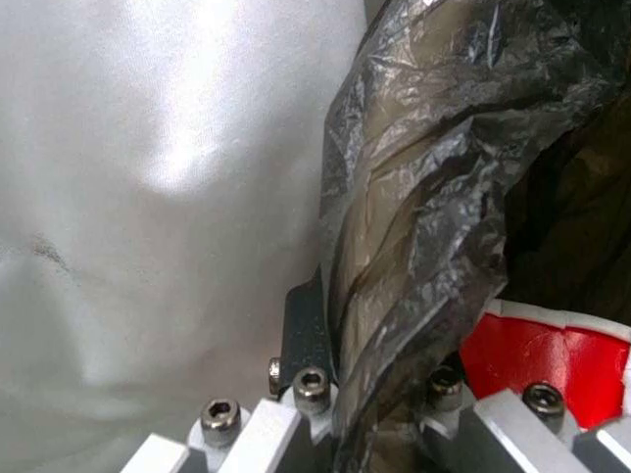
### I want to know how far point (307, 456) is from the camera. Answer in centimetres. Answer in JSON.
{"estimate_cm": 9.6}

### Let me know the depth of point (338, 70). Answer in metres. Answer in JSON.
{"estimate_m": 0.114}

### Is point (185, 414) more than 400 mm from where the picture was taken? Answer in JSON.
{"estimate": false}

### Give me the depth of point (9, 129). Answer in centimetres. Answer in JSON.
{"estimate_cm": 10.4}

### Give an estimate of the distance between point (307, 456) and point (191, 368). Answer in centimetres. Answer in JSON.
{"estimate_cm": 6.1}

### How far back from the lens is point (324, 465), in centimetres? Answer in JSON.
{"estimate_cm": 10.2}

